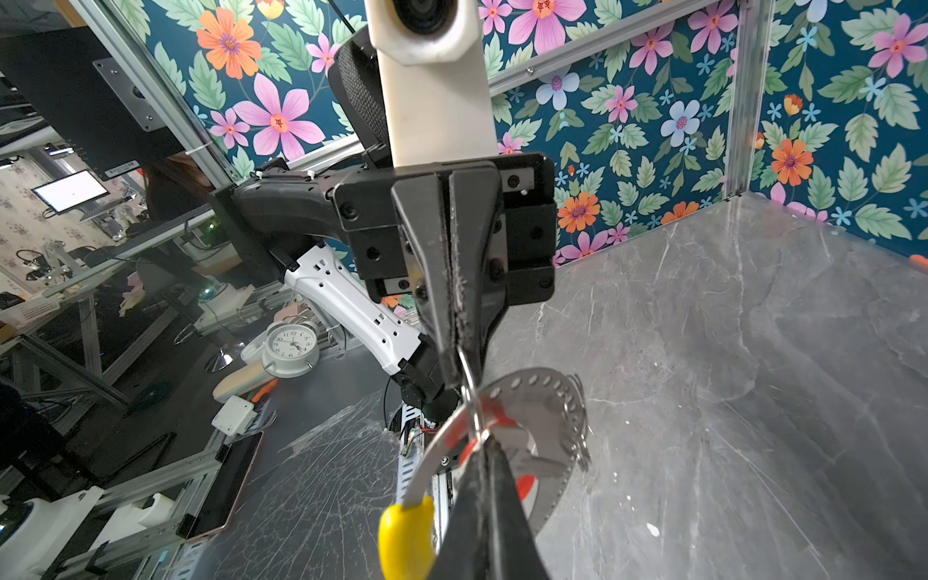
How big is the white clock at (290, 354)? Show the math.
Actual size ≈ 12.0 cm
Opposite edges: (290, 323), (290, 377)
Size in the image = 377 - 323 = 54 px
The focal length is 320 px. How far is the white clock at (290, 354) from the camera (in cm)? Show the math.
Depth = focal length × actual size / size in the image = 320 × 12.0 / 54 = 71.1 cm
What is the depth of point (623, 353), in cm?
54.0
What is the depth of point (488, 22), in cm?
56.9
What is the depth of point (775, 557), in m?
0.316
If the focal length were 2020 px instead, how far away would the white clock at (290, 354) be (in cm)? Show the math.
Depth = focal length × actual size / size in the image = 2020 × 12.0 / 54 = 448.9 cm
